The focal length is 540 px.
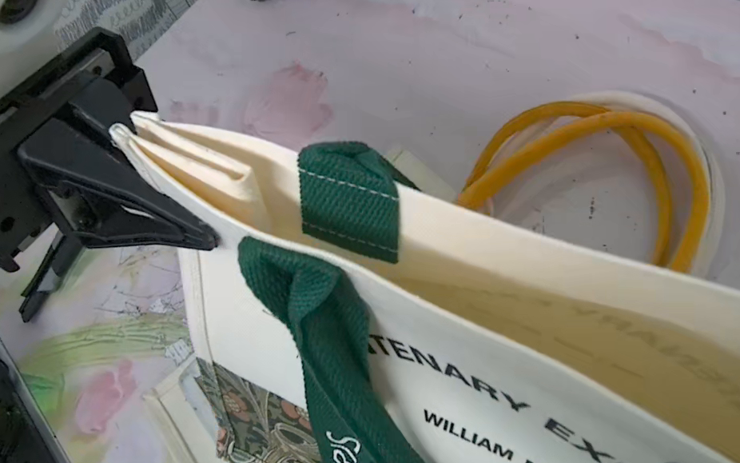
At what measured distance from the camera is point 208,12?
70.8 centimetres

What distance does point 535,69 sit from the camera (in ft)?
1.732

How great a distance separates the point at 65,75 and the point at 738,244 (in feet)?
1.521

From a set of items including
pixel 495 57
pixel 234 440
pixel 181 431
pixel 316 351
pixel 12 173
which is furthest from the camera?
pixel 495 57

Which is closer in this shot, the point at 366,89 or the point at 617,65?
the point at 617,65

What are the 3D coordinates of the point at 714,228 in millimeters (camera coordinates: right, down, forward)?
(271, -4, 417)

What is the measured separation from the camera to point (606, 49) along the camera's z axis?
513mm

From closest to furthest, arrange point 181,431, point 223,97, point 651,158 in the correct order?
point 651,158, point 181,431, point 223,97

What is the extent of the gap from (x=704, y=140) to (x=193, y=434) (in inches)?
19.47

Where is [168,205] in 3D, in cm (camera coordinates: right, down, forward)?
(-8.3, -1.1, 22.3)

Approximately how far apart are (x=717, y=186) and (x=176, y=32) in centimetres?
64.7

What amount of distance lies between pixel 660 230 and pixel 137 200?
0.379 m

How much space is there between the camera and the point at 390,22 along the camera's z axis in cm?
60.9

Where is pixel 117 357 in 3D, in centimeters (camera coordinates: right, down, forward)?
(-24.3, 11.1, 52.9)

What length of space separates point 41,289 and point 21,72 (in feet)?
1.361

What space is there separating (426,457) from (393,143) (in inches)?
13.93

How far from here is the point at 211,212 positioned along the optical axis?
0.205 m

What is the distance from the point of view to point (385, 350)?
0.204 metres

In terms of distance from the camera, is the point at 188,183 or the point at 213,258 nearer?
the point at 188,183

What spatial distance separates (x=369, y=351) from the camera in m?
0.208

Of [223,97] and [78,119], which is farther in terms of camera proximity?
[223,97]

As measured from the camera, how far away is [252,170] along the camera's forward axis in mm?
203

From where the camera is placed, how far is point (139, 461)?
480mm
